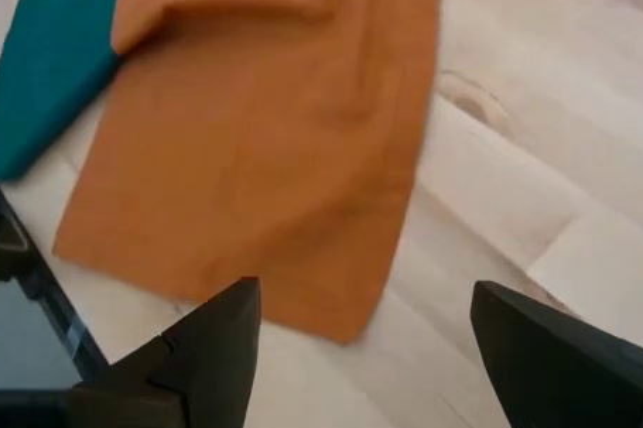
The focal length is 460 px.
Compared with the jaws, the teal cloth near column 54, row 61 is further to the left in the image.
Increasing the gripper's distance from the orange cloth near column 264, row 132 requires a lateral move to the right.
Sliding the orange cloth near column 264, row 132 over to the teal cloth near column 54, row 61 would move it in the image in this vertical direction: up.
